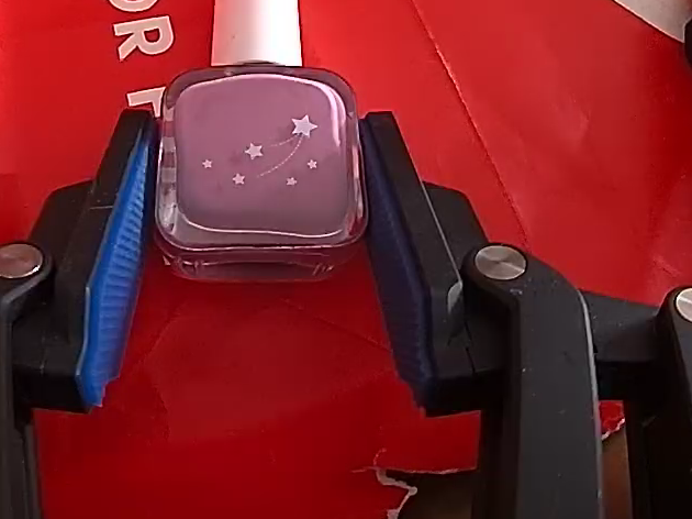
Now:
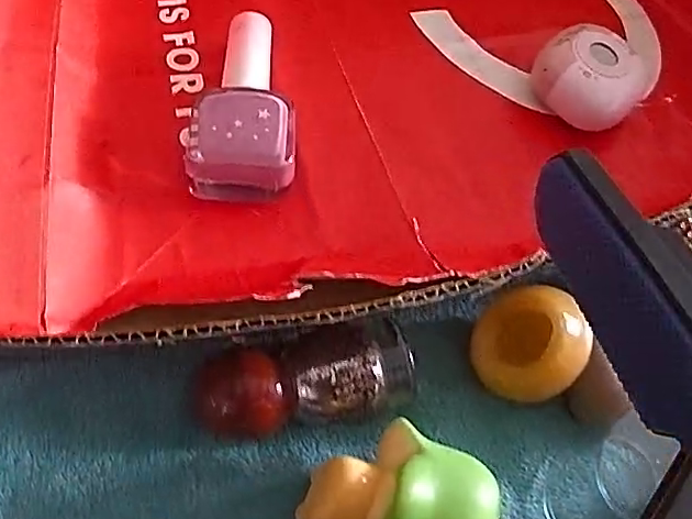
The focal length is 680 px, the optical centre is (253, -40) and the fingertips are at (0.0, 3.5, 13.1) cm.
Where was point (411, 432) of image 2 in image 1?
out of view
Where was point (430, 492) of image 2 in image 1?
out of view
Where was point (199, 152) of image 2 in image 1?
[183, 210]
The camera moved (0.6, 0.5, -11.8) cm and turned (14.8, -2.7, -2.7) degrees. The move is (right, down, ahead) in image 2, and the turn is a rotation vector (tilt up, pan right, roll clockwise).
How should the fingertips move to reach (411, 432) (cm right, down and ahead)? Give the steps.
Match in image 1: out of view, so can't triangulate
Depth by eye: about 13.2 cm
Right of the camera: about 3.8 cm
Down from the camera: about 11.4 cm
Offset = (right, down, depth) - fingertips = (3.8, 11.4, 13.2) - (0.0, 3.5, 13.1) = (3.8, 7.9, 0.1) cm
Between the fingers? no
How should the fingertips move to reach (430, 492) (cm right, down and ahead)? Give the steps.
Match in image 1: out of view, so can't triangulate
Depth by eye: about 11.2 cm
Right of the camera: about 3.9 cm
Down from the camera: about 11.7 cm
Offset = (right, down, depth) - fingertips = (3.9, 11.7, 11.2) - (0.0, 3.5, 13.1) = (3.9, 8.2, -1.9) cm
Between the fingers? no
